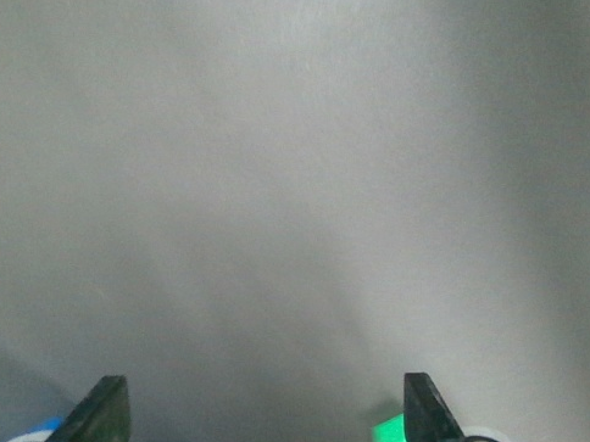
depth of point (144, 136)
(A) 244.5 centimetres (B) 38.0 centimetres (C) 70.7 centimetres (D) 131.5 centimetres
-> B
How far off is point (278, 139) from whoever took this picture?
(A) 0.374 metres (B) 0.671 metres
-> A
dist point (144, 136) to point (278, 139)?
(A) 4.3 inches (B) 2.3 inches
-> A
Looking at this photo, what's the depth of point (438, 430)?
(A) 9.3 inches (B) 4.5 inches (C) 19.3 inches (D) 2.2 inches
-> B
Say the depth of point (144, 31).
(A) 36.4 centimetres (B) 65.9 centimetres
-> A
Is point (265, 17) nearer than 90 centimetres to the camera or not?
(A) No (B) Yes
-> B
